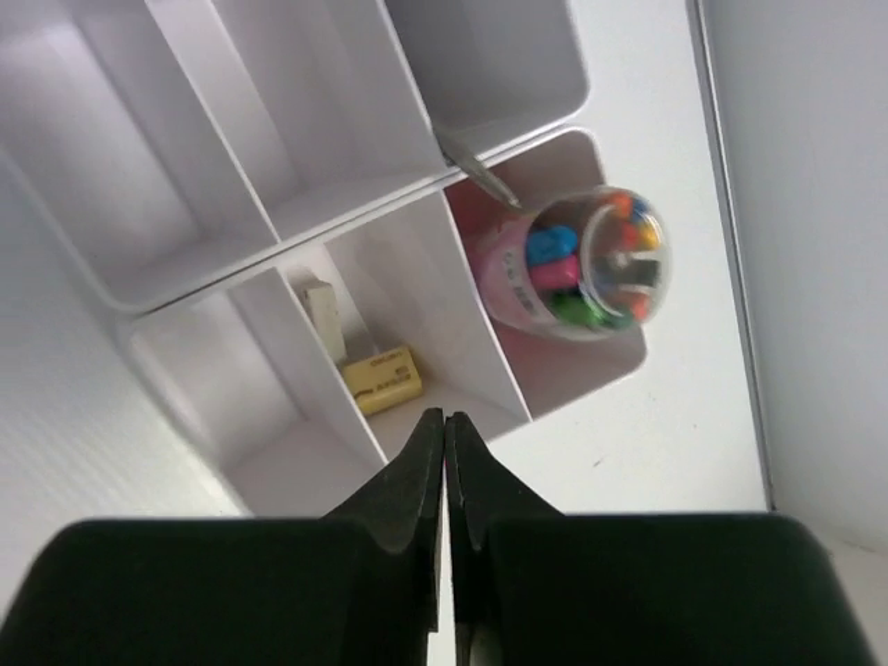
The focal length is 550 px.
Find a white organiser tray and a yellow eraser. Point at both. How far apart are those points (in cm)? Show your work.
White organiser tray: pixel (217, 153), depth ~ 15.8 cm
Yellow eraser: pixel (383, 380), depth ~ 24.1 cm
Offset across the image ~ 8.2 cm
Depth offset = 24.1 - 15.8 = 8.3 cm
Total distance = sqrt(offset across the image**2 + depth offset**2) = sqrt(8.2**2 + 8.3**2) = 11.7 cm
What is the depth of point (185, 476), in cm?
24.2
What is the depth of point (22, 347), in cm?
20.1
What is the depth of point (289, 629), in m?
0.030
